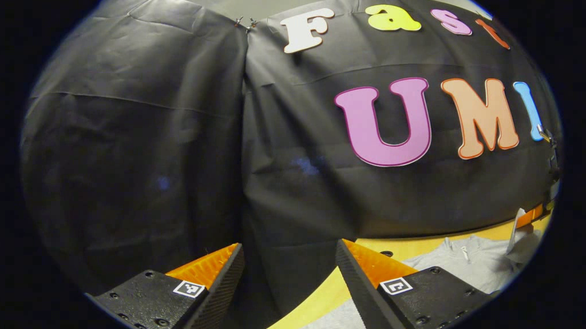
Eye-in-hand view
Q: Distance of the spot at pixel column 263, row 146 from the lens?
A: 678 millimeters.
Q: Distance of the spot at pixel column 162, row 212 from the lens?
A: 345 millimeters.
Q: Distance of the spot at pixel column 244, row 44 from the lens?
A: 681 millimeters.
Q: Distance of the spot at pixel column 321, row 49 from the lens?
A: 587 millimeters.
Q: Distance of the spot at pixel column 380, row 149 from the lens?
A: 540 millimeters.
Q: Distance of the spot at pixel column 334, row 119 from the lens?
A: 599 millimeters.
